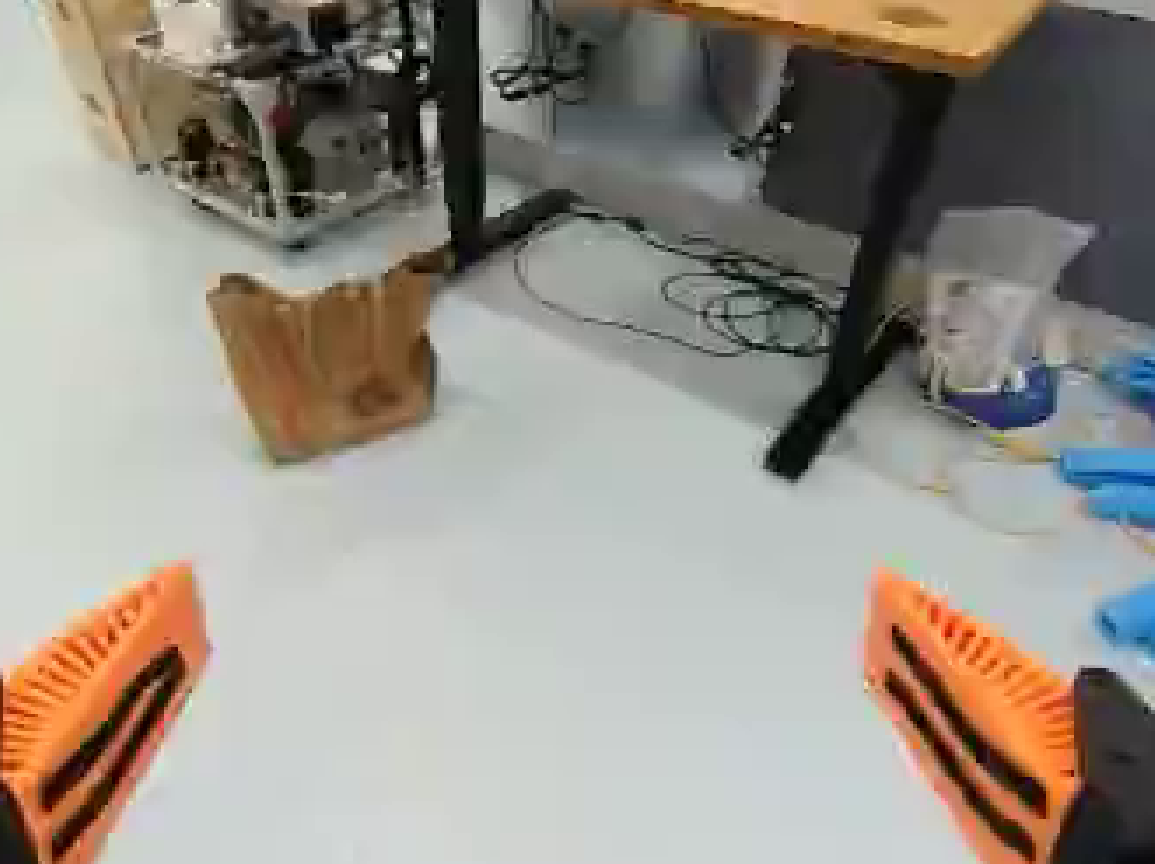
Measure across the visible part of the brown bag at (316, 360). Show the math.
Actual size ≈ 32.4 cm
Edges: (229, 371), (431, 348)
Size in pixels = √((431 − 229)² + (371 − 348)²) = 203 px
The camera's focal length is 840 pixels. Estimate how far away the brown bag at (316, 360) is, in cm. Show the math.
Depth = focal length × actual size / size in pixels = 840 × 32.4 / 203 = 134.1 cm
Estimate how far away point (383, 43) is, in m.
1.818
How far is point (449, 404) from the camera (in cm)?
151.8
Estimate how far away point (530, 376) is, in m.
1.583
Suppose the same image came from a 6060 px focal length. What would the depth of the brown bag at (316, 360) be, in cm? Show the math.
Depth = focal length × actual size / size in pixels = 6060 × 32.4 / 203 = 967.2 cm
